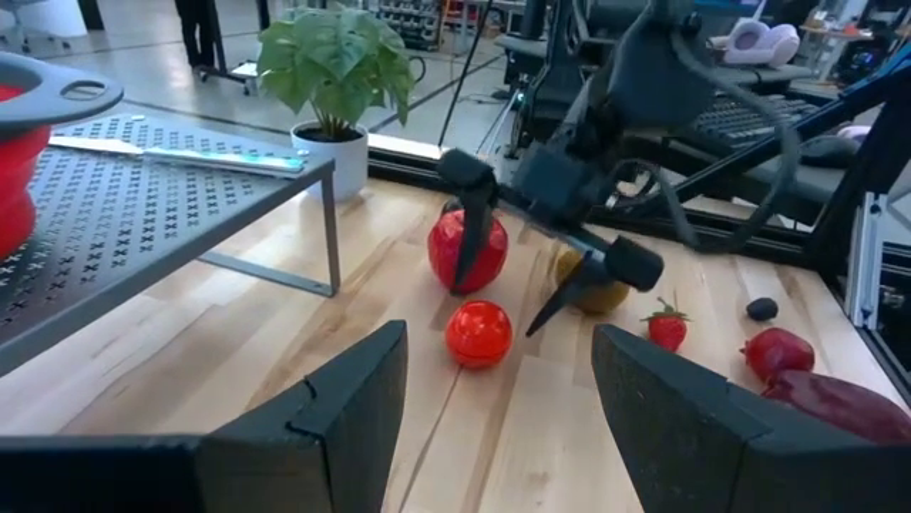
Best lateral move for the gripper to clear the fruit at (776, 351): left.
Measured along the camera's axes, the move that sends the fruit at (776, 351) to where the red-lined bowl at (20, 148) is comes to 44.4 centimetres left, 12.1 centimetres up and 18.4 centimetres back.
